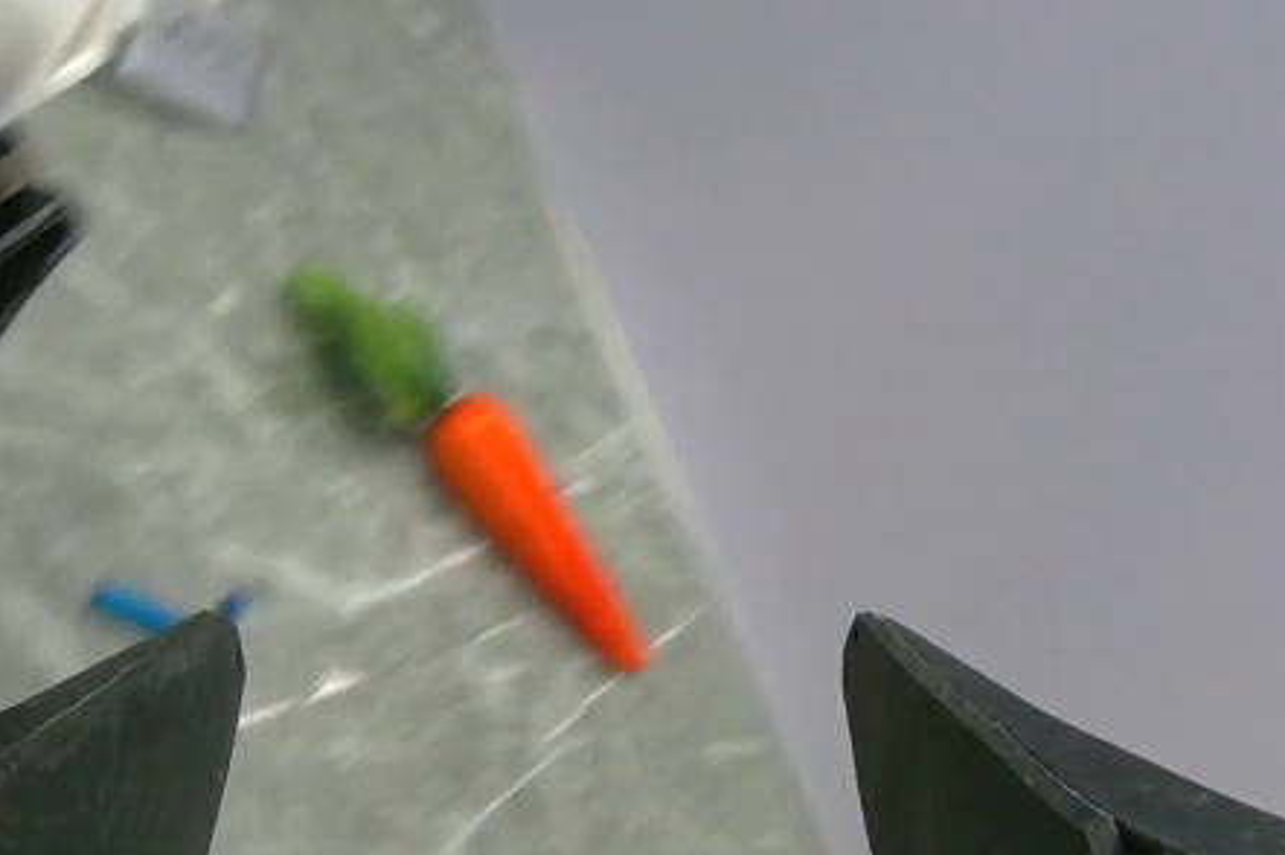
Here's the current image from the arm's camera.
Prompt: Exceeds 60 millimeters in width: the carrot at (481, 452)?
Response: No.

